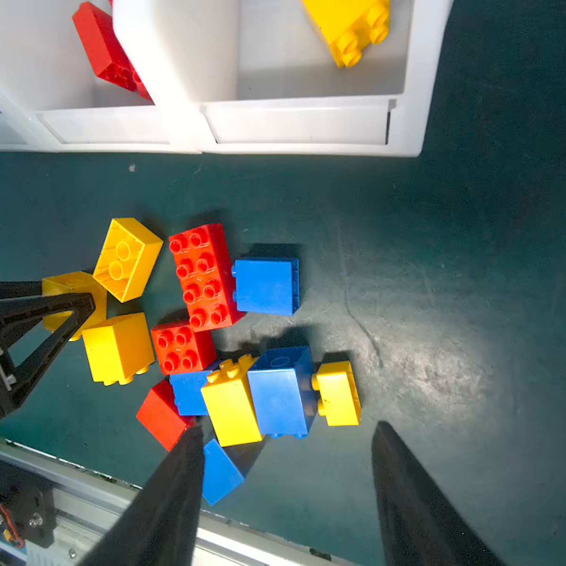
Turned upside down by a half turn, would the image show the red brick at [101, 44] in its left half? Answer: no
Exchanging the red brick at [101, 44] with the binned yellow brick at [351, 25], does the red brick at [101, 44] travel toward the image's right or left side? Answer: right
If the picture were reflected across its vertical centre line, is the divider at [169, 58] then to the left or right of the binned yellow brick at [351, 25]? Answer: right
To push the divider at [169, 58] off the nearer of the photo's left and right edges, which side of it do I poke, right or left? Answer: right
